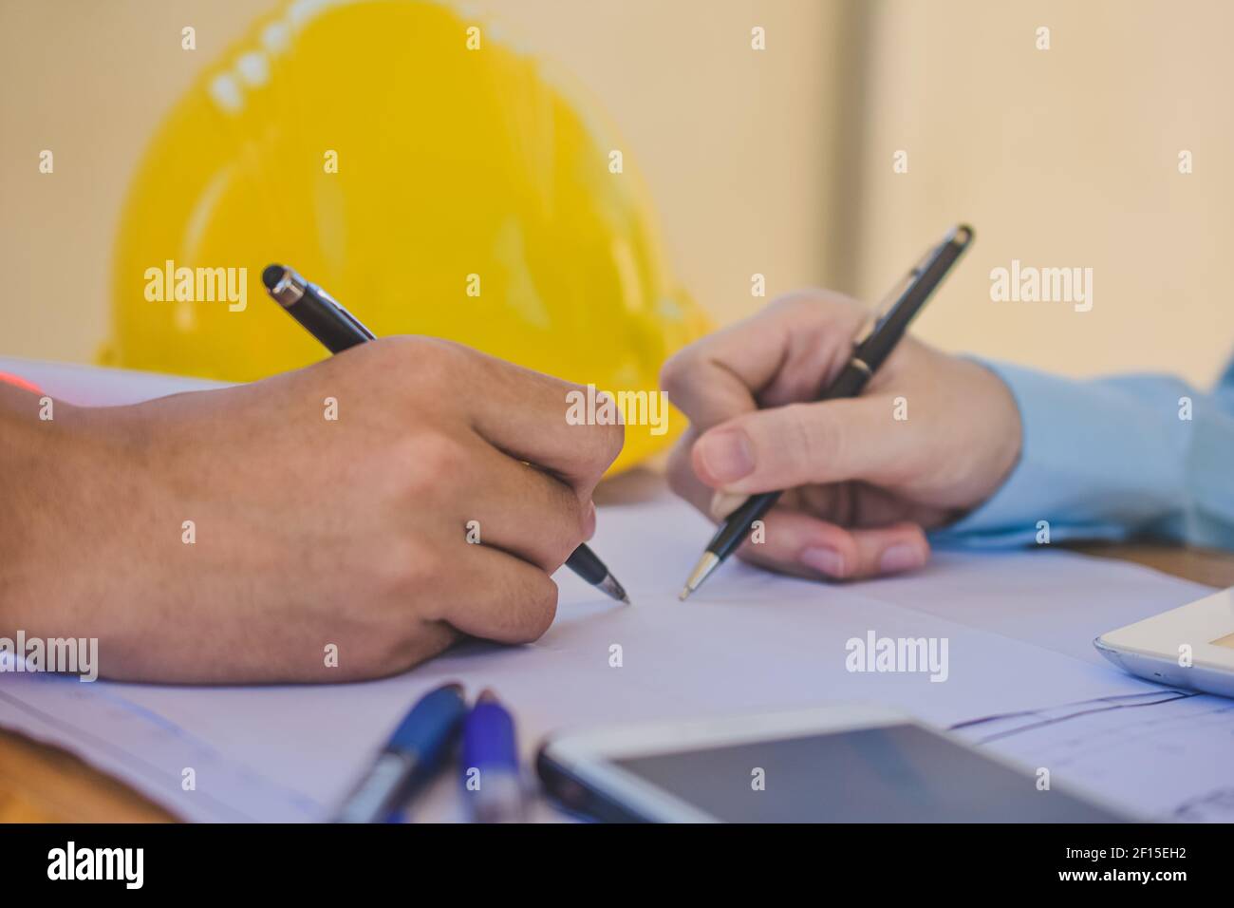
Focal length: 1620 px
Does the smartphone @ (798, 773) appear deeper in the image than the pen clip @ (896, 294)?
nope
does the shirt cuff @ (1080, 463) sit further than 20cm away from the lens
yep
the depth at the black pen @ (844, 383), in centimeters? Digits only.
48.1
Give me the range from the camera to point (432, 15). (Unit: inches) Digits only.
23.6
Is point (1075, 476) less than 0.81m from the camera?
yep
